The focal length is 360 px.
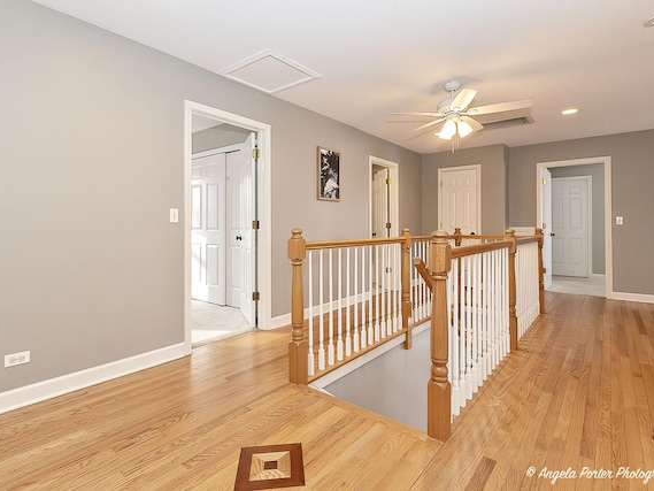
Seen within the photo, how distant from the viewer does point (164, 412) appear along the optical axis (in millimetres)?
2074

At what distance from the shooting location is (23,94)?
2161 mm

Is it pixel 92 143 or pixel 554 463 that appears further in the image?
pixel 92 143

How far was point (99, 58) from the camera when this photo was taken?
248cm

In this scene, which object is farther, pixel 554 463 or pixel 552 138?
pixel 552 138

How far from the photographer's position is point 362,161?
5095 millimetres

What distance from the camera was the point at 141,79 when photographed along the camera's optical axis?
8.88ft

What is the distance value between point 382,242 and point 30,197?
8.30 ft

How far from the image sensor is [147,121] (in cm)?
273

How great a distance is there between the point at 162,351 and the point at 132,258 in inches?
30.6

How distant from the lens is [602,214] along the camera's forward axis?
740 cm

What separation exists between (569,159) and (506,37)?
3.86 metres

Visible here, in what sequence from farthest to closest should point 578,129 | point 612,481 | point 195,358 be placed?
1. point 578,129
2. point 195,358
3. point 612,481

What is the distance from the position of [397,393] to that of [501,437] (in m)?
1.64

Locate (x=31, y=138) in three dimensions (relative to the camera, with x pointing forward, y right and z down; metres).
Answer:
(2.19, -1.80, -0.65)

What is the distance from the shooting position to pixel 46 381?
2260 mm

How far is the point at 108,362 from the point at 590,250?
341 inches

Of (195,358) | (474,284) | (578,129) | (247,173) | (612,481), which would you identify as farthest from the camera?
(578,129)

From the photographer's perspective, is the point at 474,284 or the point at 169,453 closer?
the point at 169,453

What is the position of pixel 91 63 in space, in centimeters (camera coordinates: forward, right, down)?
(244, -160, -123)

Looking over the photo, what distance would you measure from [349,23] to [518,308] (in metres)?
2.84

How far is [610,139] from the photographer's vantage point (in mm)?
5289

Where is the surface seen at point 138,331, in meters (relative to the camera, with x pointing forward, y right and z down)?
(2.70, -1.42, 0.65)
